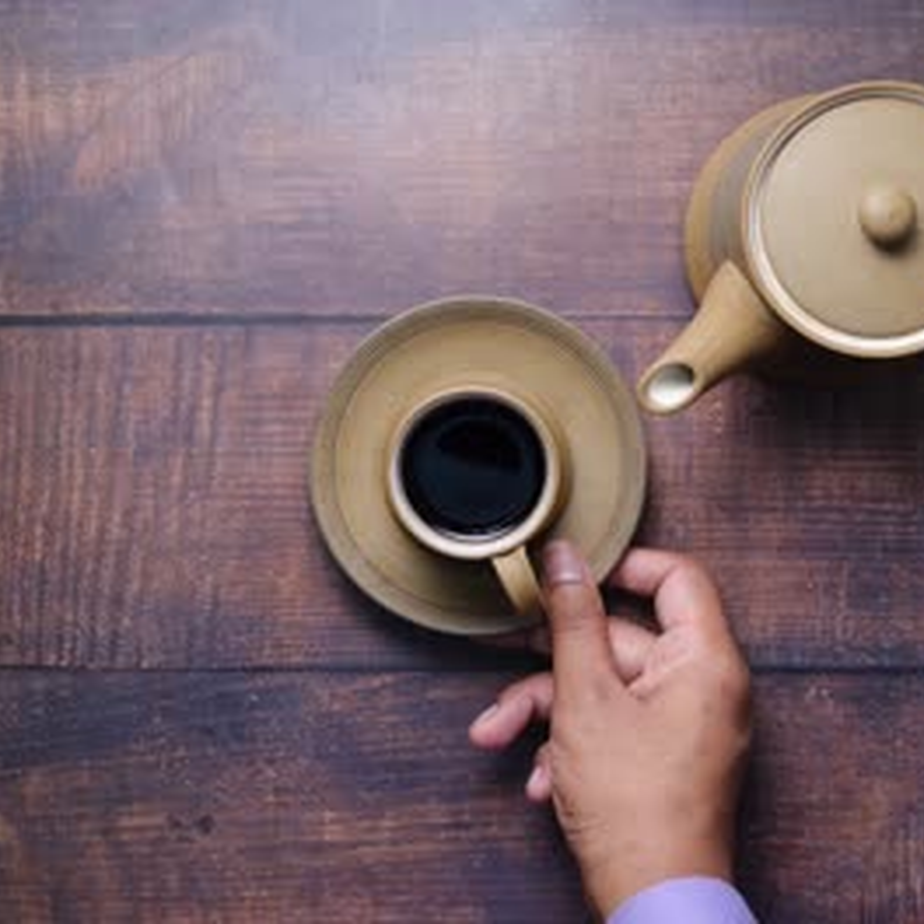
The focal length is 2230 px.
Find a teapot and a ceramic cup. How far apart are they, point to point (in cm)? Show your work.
Teapot: pixel (852, 229), depth ≈ 87.5 cm
Ceramic cup: pixel (477, 481), depth ≈ 93.1 cm
Gap in the image plane ≈ 17.7 cm
Depth gap = 93.1 - 87.5 = 5.6 cm
Straight-line distance = √(gap in the image plane² + depth gap²) = √(17.7² + 5.6²) = 18.6 cm
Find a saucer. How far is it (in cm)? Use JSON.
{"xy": [488, 365], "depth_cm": 94.4}
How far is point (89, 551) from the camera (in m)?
0.99
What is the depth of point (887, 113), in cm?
88.1
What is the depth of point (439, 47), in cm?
98.0
